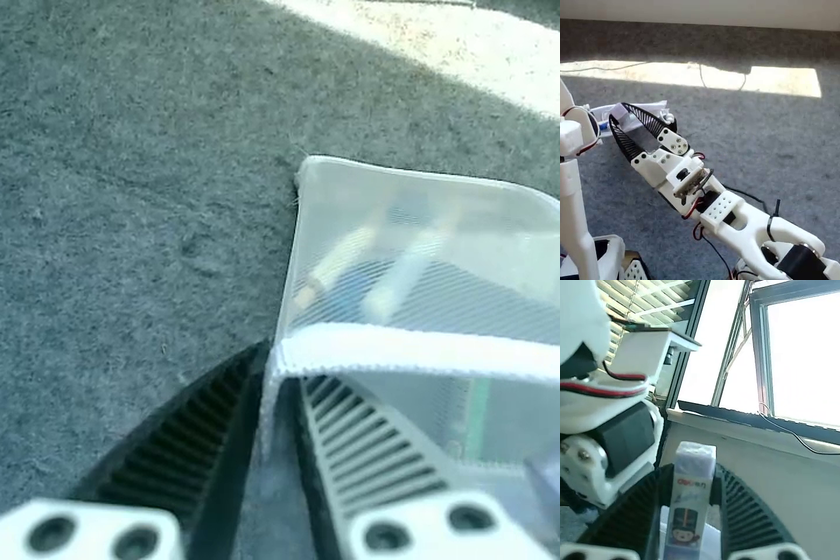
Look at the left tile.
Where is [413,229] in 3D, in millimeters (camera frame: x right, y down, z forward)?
(67, -26, 264)

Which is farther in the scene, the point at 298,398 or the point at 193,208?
the point at 193,208

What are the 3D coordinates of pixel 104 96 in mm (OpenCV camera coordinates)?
(-97, -102, 296)

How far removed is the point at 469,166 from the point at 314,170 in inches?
3.46

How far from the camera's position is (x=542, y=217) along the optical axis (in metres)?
0.278

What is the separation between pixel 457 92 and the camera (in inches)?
11.88

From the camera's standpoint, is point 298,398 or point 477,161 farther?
point 477,161

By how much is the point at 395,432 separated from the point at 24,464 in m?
0.230

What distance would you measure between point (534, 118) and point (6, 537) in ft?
1.049

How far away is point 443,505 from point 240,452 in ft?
0.152

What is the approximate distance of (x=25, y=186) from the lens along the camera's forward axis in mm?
287

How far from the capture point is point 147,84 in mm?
298

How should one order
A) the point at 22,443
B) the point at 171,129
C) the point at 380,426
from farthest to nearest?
1. the point at 171,129
2. the point at 22,443
3. the point at 380,426

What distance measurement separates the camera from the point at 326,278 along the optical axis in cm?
25.7

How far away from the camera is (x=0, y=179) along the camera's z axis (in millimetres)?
287

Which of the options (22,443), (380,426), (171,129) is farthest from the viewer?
(171,129)

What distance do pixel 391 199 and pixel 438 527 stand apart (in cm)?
21.3

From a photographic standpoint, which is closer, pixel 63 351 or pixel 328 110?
pixel 63 351

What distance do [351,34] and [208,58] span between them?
84mm

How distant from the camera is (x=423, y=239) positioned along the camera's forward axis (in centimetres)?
26.3

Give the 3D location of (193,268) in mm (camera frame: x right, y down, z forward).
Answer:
(-46, -7, 282)

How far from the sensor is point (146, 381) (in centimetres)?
27.2

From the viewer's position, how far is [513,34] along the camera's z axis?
1.011 ft
